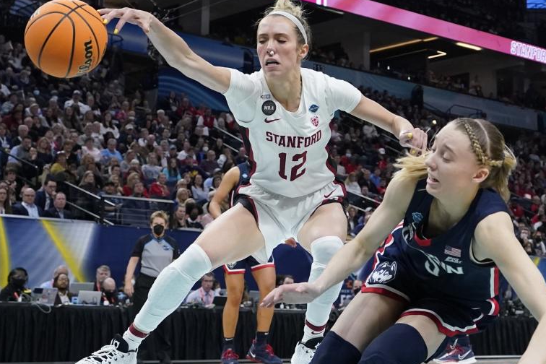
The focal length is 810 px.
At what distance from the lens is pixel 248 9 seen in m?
25.5

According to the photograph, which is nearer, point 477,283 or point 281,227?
point 477,283

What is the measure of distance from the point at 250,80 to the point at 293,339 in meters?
6.28

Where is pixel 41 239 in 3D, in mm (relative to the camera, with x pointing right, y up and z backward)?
(-2955, -734, -10430)

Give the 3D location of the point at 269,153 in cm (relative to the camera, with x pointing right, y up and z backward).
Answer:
(-2, 16, -462)

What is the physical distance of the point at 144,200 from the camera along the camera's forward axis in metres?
11.5

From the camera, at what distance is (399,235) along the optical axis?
404cm

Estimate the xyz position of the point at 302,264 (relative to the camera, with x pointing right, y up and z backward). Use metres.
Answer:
(0.46, -1.26, -12.37)

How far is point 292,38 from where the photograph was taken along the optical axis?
464 cm

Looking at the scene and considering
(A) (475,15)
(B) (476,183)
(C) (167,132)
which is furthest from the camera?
(A) (475,15)

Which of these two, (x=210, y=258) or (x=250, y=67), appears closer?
(x=210, y=258)

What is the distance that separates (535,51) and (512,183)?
9.14 m

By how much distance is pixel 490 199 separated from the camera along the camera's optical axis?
135 inches

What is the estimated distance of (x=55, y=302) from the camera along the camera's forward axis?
8.95 meters

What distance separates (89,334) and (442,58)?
25.3 meters

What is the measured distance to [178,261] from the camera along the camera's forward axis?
13.9 ft

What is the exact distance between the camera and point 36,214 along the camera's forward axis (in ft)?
34.8

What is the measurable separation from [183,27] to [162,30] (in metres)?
20.8

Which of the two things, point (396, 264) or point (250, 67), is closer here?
point (396, 264)

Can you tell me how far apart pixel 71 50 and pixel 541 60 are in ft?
92.0

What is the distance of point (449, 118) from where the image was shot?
26.9 m

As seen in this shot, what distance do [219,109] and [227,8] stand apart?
5565 mm

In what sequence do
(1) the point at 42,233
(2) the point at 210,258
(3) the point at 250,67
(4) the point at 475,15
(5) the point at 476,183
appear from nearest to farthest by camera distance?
(5) the point at 476,183 → (2) the point at 210,258 → (1) the point at 42,233 → (3) the point at 250,67 → (4) the point at 475,15
